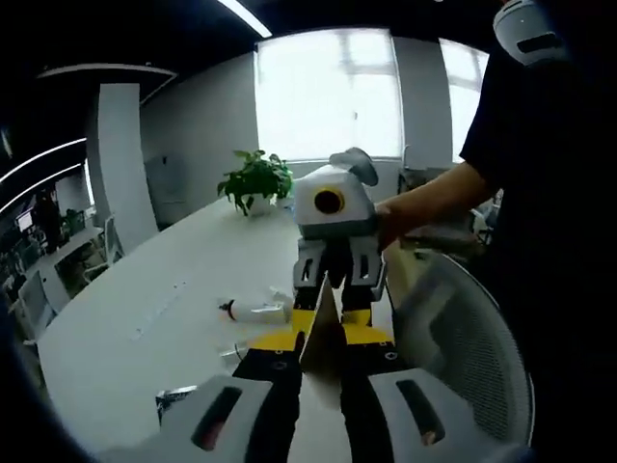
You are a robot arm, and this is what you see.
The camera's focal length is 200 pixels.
What distance separates point (371,135) from the camera (metres)? Just the number. 2.13
Along the viewing direction, how far away is point (219,117) (metres)? Just the number. 2.29
the depth at point (292,302) (metres)? Just the number. 0.42
Let me check the distance from point (371,135) to point (193,201). Use metres. Just the number. 2.78
What's the distance from my viewpoint to point (205,154) (metres)? Just the number. 2.53
How distant is point (205,154) from point (292,302) (metres)? Just the number. 2.88
How far is point (163,165) to point (194,192) (metres)? Just the number. 0.88
